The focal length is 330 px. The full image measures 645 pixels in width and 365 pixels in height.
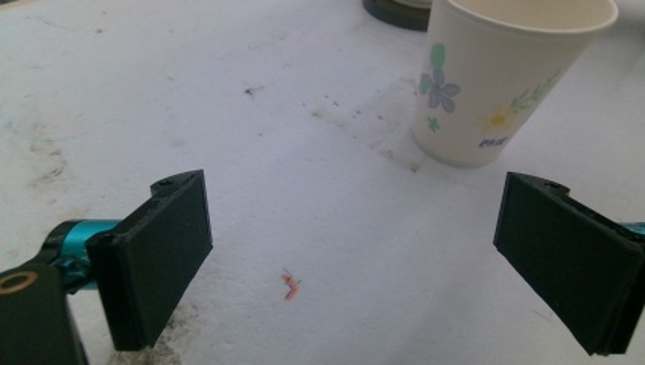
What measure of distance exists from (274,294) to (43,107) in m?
0.195

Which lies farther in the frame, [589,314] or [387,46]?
[387,46]

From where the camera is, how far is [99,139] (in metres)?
0.189

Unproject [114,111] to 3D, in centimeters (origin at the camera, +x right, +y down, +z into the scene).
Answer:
(-13.0, -4.4, 20.5)

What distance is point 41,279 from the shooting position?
0.058 metres

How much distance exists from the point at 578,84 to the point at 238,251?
0.866 ft

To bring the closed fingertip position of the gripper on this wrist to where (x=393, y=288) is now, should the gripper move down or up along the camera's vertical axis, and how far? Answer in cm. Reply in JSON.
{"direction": "down", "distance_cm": 3.7}

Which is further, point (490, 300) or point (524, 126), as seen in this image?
point (524, 126)

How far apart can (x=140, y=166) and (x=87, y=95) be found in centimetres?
8.4

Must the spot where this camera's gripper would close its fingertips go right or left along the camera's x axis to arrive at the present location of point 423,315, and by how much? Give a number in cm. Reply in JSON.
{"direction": "right", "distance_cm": 3.1}

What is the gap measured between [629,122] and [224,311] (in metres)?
0.268

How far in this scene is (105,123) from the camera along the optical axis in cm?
19.7

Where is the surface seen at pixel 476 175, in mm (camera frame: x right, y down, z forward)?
(84, -4, 180)

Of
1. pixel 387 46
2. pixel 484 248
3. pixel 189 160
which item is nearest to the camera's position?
pixel 484 248

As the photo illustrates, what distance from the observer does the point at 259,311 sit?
131 millimetres

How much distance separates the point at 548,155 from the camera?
19.1 centimetres

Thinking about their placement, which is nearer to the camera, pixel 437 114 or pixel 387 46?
pixel 437 114

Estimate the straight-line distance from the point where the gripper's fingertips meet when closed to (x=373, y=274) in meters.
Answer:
0.045

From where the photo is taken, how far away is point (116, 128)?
19.5cm

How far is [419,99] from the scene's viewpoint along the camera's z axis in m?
0.179

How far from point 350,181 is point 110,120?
15.1cm

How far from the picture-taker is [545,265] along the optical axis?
0.083 meters

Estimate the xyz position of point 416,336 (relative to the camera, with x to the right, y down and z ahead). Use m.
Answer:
(0.036, 0.059, 0.126)

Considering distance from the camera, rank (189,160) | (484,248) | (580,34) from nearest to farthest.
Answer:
(580,34) < (484,248) < (189,160)

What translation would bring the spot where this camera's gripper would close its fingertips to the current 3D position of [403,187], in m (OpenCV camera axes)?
(0.033, -0.005, 0.059)

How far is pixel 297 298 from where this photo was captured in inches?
5.29

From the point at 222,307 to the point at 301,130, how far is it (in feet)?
0.359
